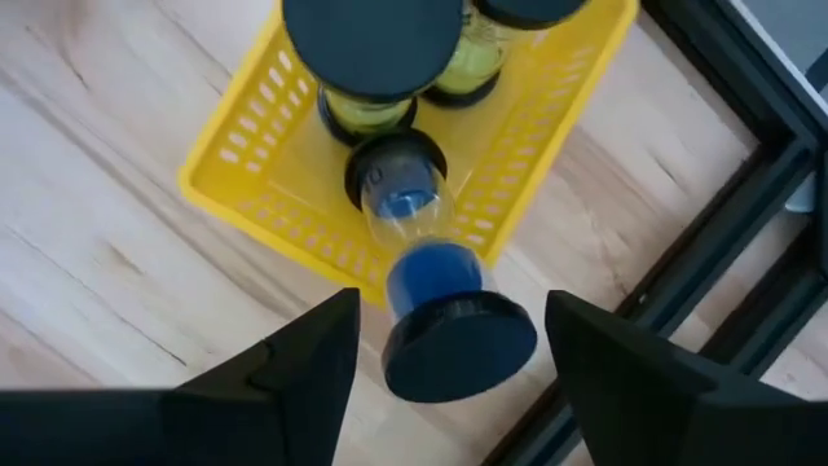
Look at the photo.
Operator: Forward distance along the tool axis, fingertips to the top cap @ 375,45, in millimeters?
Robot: approximately 24 mm
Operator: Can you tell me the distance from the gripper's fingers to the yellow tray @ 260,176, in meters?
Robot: approximately 0.123 m
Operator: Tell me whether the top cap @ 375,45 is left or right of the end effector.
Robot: left
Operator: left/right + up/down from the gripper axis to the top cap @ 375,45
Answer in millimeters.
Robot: left: 21 mm, up: 63 mm
